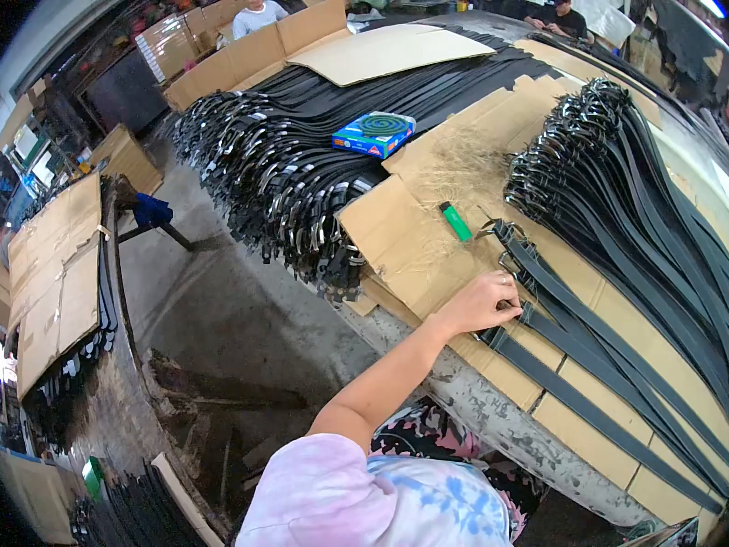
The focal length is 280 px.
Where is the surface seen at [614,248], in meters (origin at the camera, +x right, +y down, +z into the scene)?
(0.485, -0.047, 0.380)

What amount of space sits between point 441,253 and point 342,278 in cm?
17.2

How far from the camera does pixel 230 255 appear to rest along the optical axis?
162.7 cm

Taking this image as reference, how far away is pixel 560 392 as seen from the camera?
0.334m

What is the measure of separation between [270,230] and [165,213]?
132.5 cm

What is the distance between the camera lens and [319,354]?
1260 millimetres

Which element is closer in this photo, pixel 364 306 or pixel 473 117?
pixel 364 306

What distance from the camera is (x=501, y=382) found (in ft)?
1.213

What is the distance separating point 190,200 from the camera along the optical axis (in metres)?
2.084

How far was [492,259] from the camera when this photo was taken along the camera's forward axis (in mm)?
457

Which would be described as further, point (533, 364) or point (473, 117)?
point (473, 117)

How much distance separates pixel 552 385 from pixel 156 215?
6.034ft

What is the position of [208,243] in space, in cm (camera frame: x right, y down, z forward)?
(-108.4, -20.2, 172.4)

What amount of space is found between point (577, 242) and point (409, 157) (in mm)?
372

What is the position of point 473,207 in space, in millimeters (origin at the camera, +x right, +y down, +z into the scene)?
(204, -124, 488)

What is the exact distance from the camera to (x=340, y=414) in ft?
1.144

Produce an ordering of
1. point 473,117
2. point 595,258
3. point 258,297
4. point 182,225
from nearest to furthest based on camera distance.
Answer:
point 595,258 < point 473,117 < point 258,297 < point 182,225

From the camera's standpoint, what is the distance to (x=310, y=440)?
9.96 inches

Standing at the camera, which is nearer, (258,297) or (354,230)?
(354,230)

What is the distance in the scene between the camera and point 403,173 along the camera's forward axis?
49.5 centimetres

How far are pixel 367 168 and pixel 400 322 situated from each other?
0.932ft

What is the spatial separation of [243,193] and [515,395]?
1.984 feet

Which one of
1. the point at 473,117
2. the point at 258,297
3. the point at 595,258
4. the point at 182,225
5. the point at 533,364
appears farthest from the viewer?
the point at 182,225
